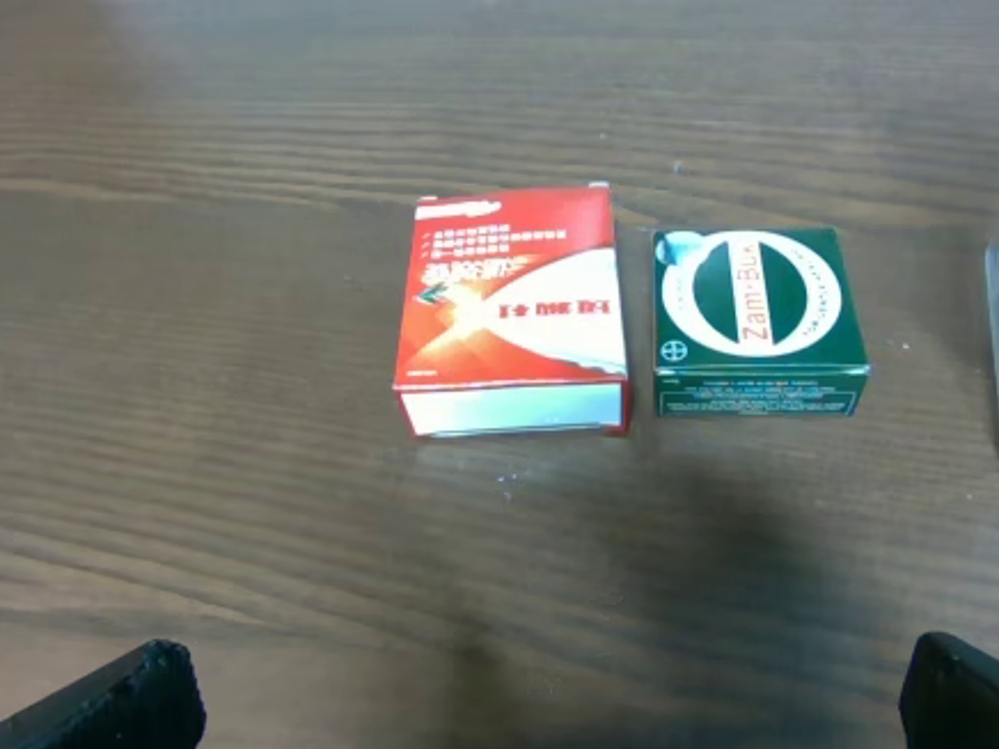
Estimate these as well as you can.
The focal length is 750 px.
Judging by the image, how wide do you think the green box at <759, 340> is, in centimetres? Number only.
6.1
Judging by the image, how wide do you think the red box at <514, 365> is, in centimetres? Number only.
6.9
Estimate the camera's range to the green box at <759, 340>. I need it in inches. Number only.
8.9
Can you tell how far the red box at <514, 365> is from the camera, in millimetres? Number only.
226
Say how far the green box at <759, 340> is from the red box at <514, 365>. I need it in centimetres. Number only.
7.5
